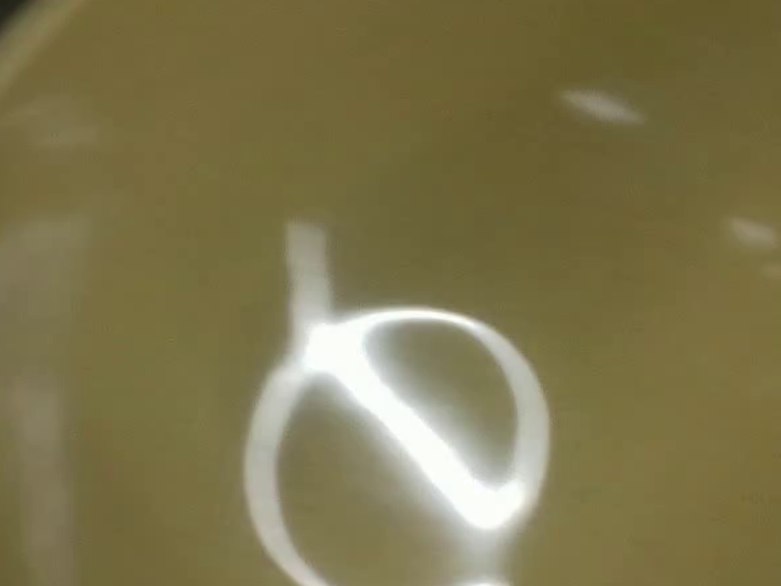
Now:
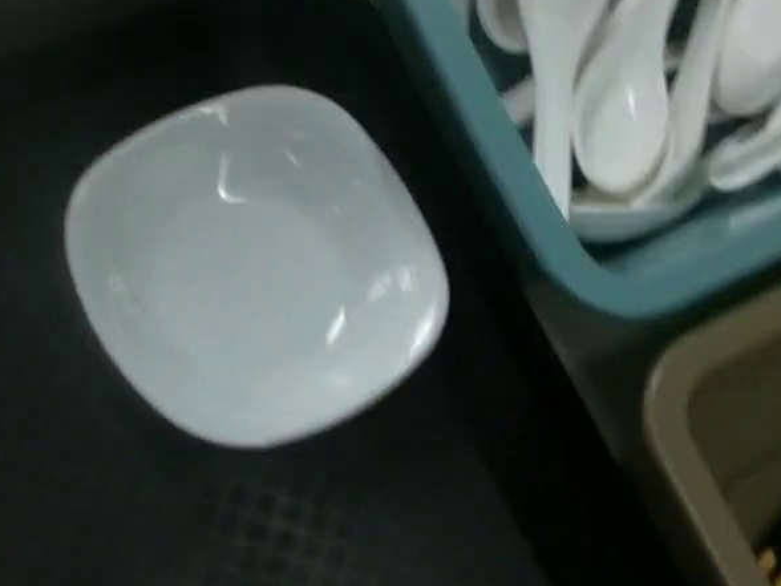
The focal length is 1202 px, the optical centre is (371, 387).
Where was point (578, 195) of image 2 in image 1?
out of view
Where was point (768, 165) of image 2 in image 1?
out of view
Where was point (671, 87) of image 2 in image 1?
out of view
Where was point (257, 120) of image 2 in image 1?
out of view
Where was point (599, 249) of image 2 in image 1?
out of view
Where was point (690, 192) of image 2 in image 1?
out of view
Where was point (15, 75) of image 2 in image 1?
out of view
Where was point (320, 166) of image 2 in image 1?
out of view
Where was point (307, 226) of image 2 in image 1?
out of view
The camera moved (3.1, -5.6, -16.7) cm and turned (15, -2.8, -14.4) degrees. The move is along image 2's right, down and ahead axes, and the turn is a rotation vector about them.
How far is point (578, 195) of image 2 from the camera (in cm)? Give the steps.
Same point in image 1: out of view, so can't triangulate
Depth ~ 46.7 cm
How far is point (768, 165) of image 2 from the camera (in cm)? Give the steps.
Same point in image 1: out of view, so can't triangulate
Depth ~ 47.6 cm
